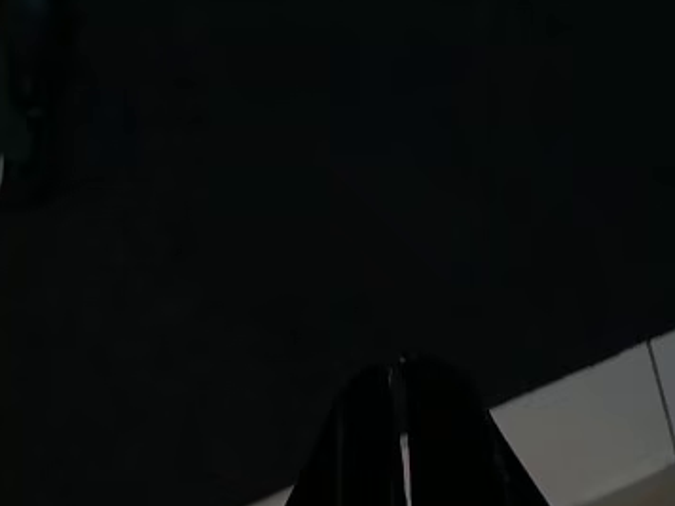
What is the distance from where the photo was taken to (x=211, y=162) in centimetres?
60.6

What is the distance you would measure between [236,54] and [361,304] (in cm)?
22.9

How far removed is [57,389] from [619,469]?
52.4 cm

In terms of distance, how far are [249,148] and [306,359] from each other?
0.611 ft

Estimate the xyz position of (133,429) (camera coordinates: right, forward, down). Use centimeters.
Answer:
(-17.4, 65.2, 15.0)

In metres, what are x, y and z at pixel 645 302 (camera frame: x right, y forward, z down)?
(0.281, 0.704, 0.045)

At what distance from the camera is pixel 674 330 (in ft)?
2.348

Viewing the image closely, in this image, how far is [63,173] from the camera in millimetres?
595

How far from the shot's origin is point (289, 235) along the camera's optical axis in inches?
24.85

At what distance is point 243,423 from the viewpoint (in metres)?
0.666

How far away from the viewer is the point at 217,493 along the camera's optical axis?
679mm

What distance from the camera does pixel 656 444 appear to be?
74.6 centimetres

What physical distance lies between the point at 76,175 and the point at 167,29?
133mm

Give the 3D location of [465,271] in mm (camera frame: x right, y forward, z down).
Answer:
(109, 661, 16)

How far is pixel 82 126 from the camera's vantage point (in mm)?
587

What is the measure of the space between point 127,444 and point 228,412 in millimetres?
89

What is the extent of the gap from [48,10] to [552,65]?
0.395 m

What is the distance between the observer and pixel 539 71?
62.7 centimetres
